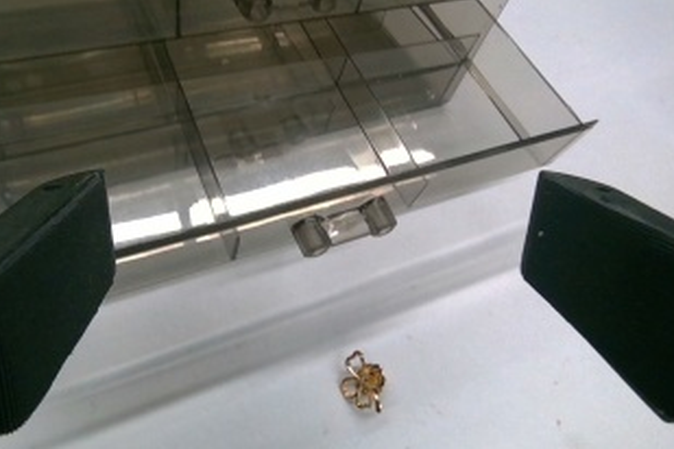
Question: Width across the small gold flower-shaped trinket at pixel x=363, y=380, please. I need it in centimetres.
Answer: 1.5

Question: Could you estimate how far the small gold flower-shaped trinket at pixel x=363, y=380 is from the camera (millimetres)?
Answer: 171

